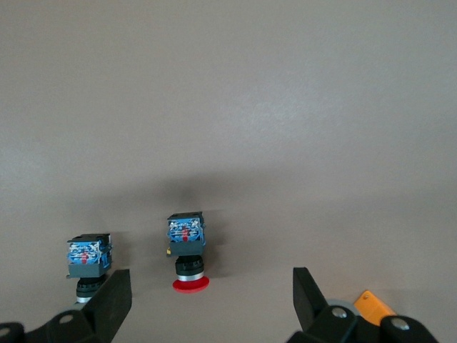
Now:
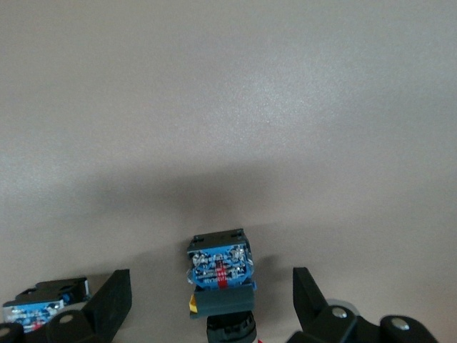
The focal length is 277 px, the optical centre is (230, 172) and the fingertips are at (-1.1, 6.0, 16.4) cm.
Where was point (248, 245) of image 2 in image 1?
[202, 219]
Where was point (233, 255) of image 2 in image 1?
[191, 224]
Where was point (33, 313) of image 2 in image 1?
[82, 247]
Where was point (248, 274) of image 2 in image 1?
[199, 234]
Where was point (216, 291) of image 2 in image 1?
[181, 242]
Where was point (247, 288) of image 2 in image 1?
[198, 242]
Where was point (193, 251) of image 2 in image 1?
[170, 220]
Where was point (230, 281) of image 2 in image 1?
[189, 238]
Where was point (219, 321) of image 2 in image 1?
[182, 259]
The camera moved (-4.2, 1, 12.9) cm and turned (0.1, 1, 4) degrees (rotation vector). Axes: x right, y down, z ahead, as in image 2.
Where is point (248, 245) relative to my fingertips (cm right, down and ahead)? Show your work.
Same point in image 1: (202, 219)
Lens distortion: small
Without the rotation = (202, 219) rotated by (-0.1, -1, -4) degrees = (200, 222)
Disparity in x = 200 - 248 = -48 px
Pixels from centre = 200 - 230 = -30 px
Depth = (focal length * move right - pixels from centre * move ahead) / disparity = (277 * (-4.2) - (-30) * 12.9) / (-48) = (-1163.4 - (-387)) / (-48) = -776.4 / (-48) = 16.2 cm
Right of the camera = (x - centre x) * depth / focal length = (248 - 230) * 16.2 / 277 = 1.1 cm
Down from the camera = (y - centre y) * depth / focal length = (245 - 172) * 16.2 / 277 = 4.3 cm
Offset = (right, down, depth) - fingertips = (1.1, 4.3, 16.2) - (-1.1, 6.0, 16.4) = (2.2, -1.7, -0.2) cm
Between the fingers? maybe
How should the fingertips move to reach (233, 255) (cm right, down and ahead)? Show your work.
Same point in image 1: (191, 224)
Lens distortion: small
Without the rotation = (191, 224) rotated by (-0.1, -1, -4) degrees = (190, 227)
Disparity in x = 190 - 233 = -43 px
Pixels from centre = 190 - 230 = -40 px
Depth = (focal length * move right - pixels from centre * move ahead) / disparity = (277 * (-4.2) - (-40) * 12.9) / (-43) = (-1163.4 - (-516)) / (-43) = -647.4 / (-43) = 15.1 cm
Right of the camera = (x - centre x) * depth / focal length = (233 - 230) * 15.1 / 277 = 0.2 cm
Down from the camera = (y - centre y) * depth / focal length = (255 - 172) * 15.1 / 277 = 4.5 cm
Offset = (right, down, depth) - fingertips = (0.2, 4.5, 15.1) - (-1.1, 6.0, 16.4) = (1.3, -1.5, -1.3) cm
Between the fingers? maybe
